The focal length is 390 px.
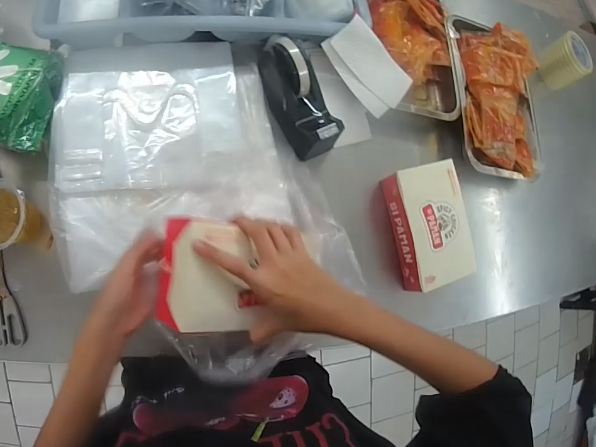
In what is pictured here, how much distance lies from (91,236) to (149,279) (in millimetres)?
146

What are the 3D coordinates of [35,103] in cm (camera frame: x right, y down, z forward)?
(-35.7, -16.7, 42.6)

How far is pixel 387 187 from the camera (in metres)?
0.578

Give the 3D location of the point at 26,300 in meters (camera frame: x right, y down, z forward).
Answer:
(-0.381, 0.121, 0.448)

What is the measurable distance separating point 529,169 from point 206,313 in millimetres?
614

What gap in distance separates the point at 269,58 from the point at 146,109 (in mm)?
187

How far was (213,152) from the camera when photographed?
0.504 meters

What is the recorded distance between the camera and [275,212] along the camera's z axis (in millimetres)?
520

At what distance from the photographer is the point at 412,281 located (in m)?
0.556

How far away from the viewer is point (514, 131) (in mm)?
613

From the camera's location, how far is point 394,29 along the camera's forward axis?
0.553 m

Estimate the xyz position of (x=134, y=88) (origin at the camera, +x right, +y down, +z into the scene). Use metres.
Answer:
(-0.224, -0.191, 0.484)

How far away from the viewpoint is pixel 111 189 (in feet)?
1.525

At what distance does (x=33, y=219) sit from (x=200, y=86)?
1.052 feet

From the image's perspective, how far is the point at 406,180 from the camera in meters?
0.539

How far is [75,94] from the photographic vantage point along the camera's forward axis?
1.506 feet
